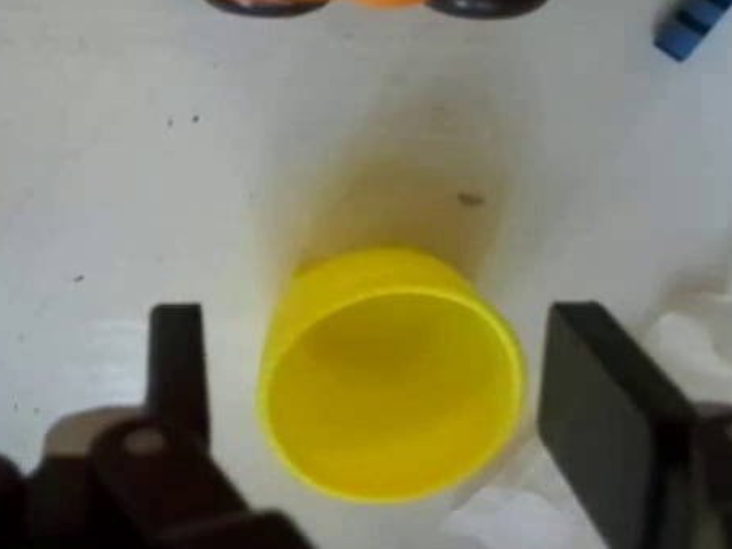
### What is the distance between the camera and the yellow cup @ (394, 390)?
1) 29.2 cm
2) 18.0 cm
1

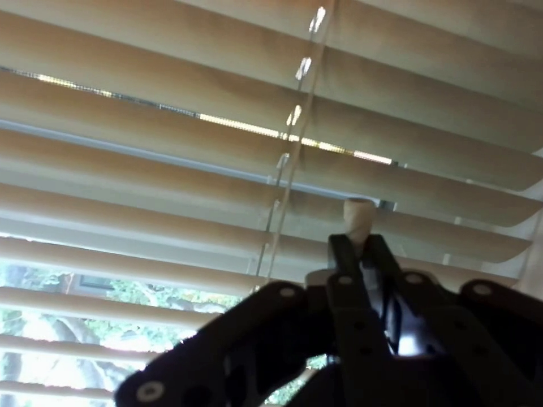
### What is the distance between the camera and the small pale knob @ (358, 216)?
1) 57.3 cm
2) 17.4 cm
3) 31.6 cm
2

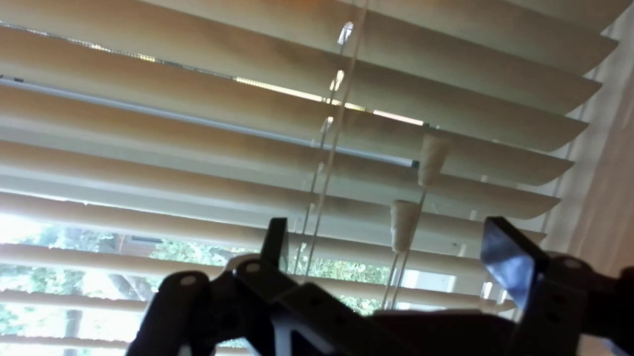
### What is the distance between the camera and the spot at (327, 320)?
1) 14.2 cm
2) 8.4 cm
2

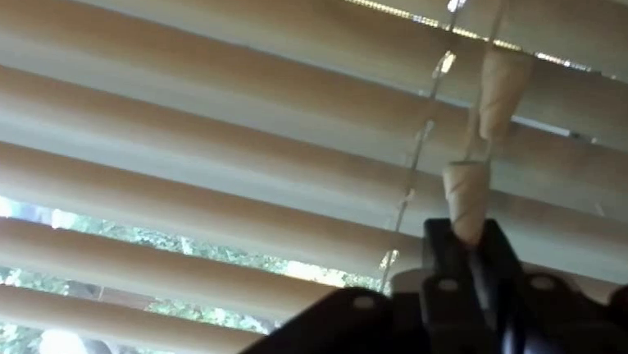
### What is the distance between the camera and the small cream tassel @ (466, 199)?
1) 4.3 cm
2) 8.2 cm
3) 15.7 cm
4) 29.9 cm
3

